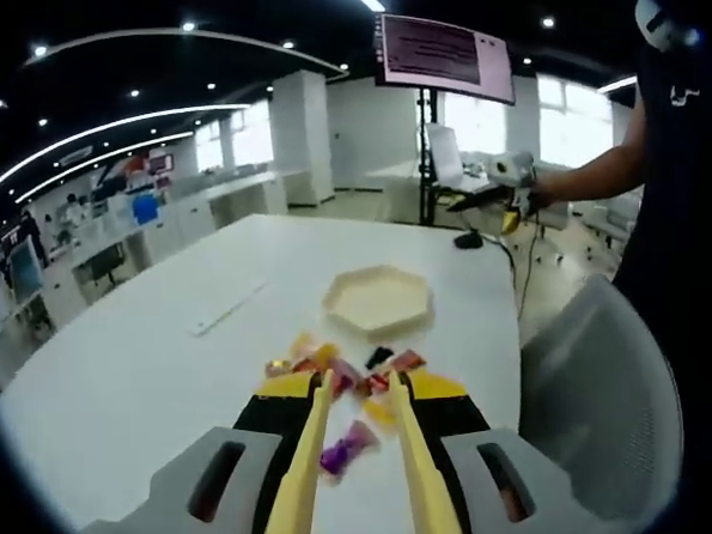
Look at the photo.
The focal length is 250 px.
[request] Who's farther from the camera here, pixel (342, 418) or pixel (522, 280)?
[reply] Pixel (522, 280) is farther.
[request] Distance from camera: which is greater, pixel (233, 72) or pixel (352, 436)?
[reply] I think pixel (233, 72).
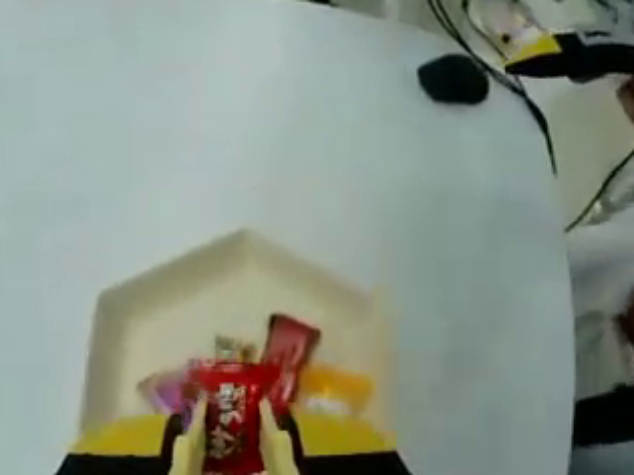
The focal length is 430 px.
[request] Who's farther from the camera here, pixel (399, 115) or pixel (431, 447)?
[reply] Pixel (399, 115) is farther.
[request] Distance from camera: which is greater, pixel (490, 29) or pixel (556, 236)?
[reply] I think pixel (490, 29).
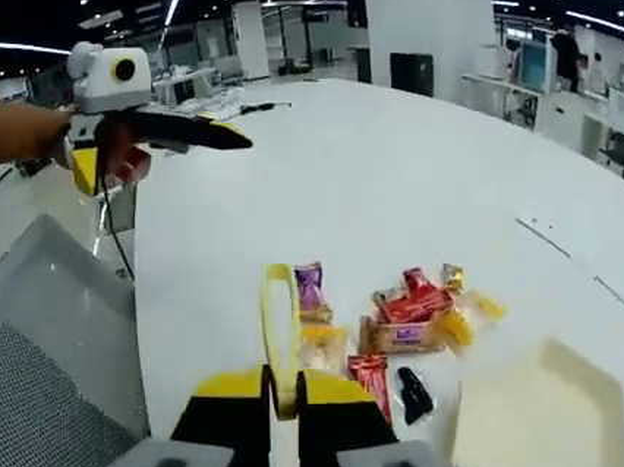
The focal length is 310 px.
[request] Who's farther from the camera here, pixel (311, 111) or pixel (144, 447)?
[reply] Pixel (311, 111) is farther.
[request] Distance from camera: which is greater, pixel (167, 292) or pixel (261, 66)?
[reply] I think pixel (261, 66).
